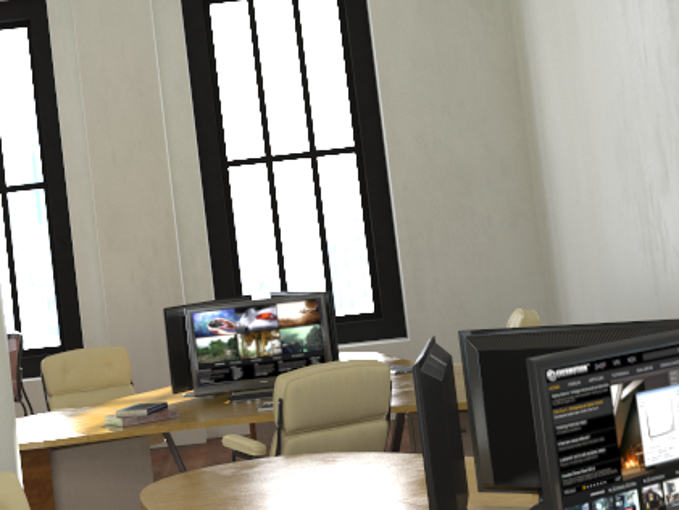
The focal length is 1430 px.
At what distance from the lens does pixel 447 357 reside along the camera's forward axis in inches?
172

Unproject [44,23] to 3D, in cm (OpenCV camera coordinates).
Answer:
(-258, -202, 1222)

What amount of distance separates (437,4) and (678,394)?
28.4ft

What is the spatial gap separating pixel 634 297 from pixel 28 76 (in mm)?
11327

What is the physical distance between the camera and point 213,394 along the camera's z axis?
323 inches

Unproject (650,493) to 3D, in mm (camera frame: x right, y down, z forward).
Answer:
(780, 601, 3839)

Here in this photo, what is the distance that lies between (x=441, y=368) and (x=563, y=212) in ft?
24.1

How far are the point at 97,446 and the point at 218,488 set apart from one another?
2.40 meters

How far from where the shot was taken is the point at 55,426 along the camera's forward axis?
7786 millimetres

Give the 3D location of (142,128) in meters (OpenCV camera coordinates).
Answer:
(-1.65, -1.06, 11.86)

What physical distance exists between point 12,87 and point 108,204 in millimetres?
7425

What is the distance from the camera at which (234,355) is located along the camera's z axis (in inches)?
323

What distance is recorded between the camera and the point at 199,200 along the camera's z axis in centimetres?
1214

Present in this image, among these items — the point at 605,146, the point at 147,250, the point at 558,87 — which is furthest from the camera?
the point at 147,250

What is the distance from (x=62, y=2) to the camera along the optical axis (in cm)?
1204

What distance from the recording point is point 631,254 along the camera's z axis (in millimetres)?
9412

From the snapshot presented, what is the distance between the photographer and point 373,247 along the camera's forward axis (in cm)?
1255

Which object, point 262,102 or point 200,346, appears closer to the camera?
point 200,346

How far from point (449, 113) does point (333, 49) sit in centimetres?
819

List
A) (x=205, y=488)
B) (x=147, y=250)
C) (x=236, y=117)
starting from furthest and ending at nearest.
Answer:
(x=236, y=117), (x=147, y=250), (x=205, y=488)

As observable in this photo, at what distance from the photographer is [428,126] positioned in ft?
40.2

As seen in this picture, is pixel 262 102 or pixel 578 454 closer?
pixel 578 454

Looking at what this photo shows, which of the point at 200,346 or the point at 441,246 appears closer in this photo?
the point at 200,346
